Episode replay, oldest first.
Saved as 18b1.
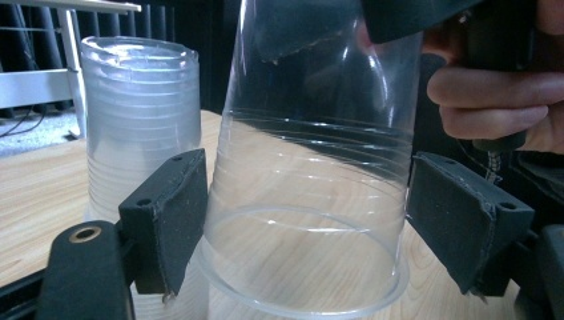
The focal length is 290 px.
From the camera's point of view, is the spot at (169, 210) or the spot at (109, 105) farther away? the spot at (109, 105)
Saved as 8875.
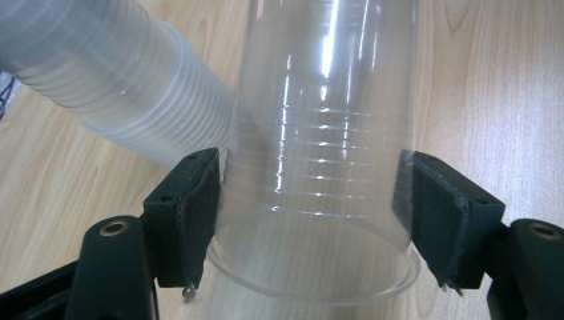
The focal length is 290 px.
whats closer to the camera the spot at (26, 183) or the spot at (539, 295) the spot at (539, 295)
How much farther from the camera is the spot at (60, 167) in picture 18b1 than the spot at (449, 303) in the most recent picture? 20.7 cm
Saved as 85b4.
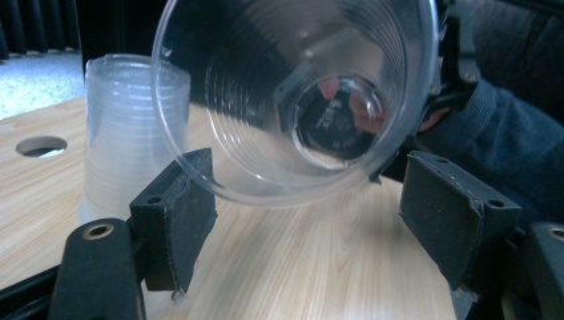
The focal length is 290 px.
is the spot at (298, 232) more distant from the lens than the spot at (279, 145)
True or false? true
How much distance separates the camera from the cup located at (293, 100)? 15.6 cm
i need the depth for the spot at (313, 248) 32.7 cm
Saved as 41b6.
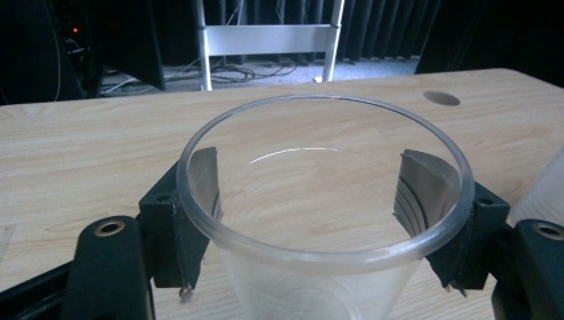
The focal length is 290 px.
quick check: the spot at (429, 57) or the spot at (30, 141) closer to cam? the spot at (30, 141)
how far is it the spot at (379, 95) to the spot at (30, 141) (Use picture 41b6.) 40.1 cm
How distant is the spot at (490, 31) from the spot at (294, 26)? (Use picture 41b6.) 92.1 cm
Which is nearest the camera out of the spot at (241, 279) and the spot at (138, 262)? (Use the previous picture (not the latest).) the spot at (138, 262)
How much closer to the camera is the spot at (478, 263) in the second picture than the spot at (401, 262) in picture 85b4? 28.2 cm
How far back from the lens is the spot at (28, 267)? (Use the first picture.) 23.1 cm
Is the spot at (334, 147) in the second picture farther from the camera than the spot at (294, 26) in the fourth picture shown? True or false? false
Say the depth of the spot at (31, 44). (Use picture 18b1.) 156.2 cm
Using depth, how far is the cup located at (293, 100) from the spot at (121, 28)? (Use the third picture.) 139.3 cm
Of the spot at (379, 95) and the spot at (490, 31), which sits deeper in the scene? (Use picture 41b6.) the spot at (490, 31)
